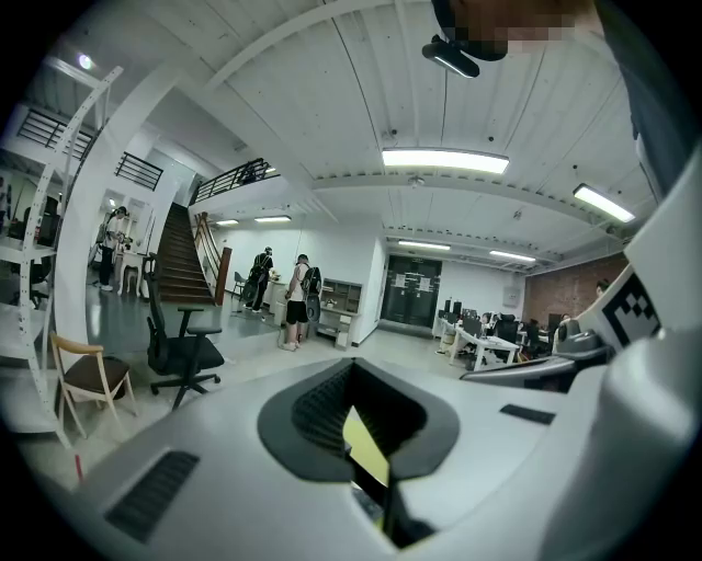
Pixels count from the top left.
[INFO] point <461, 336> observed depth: 3.025 meters
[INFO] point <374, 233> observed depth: 3.255 meters
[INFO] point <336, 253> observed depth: 3.409 meters
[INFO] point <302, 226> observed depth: 3.741 meters
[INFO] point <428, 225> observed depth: 3.227 meters
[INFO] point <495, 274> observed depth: 4.238 meters
